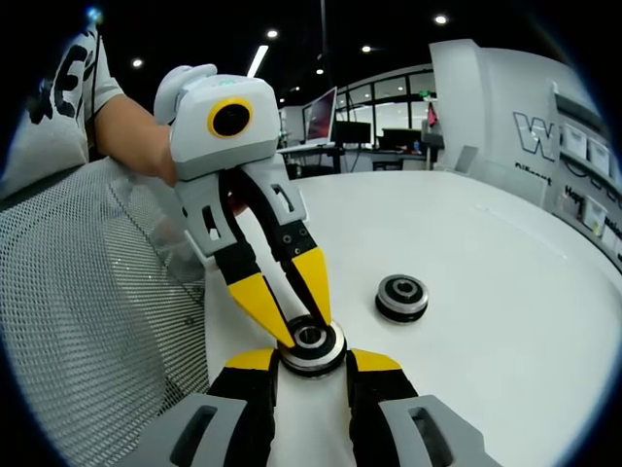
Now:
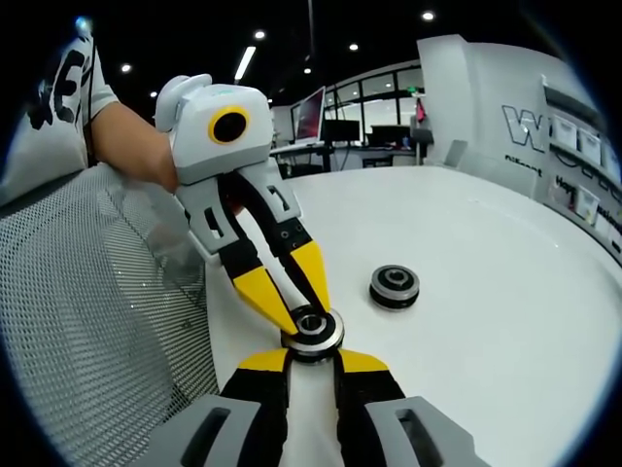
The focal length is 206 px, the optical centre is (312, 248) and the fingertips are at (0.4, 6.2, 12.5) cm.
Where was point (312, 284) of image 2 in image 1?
[313, 294]
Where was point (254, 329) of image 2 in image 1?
[251, 334]
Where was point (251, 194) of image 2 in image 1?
[254, 192]
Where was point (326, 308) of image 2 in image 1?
[326, 320]
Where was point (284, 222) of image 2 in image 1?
[287, 224]
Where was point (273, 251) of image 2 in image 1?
[275, 255]
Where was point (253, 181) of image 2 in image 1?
[256, 179]
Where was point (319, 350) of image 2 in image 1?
[317, 365]
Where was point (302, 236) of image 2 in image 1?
[306, 242]
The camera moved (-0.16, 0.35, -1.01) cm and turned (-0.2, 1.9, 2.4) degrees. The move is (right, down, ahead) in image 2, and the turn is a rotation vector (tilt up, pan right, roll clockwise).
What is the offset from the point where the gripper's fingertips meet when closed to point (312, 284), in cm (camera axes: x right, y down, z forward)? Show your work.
Match in image 1: (313, 294)
Lens distortion: small
Without the rotation = (313, 294) rotated by (0.2, -1.9, -2.4) degrees = (308, 293)
Disparity in y = 293 − 284 = 9 px, too small to triangulate
Estimated depth ≈ 13.3 cm
Right of the camera = (x − centre x) × depth / focal length = (312 − 312) × 13.3 / 206 = 0.0 cm
Down from the camera = (y − centre y) × depth / focal length = (284 − 248) × 13.3 / 206 = 2.3 cm
Offset = (right, down, depth) − fingertips = (0.0, 2.3, 13.3) − (0.4, 6.2, 12.5) = (-0.4, -3.9, 0.8) cm
Between the fingers? no
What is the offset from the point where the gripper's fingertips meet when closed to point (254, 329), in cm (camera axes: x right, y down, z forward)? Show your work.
Match in image 1: (251, 334)
Lens distortion: too large to triangulate
Estimated depth ≈ 14.8 cm
Right of the camera ≈ -4.6 cm
Down from the camera ≈ 6.3 cm
Offset = (right, down, depth) − fingertips = (-4.6, 6.3, 14.8) − (0.4, 6.2, 12.5) = (-5.0, 0.1, 2.3) cm
Between the fingers? no
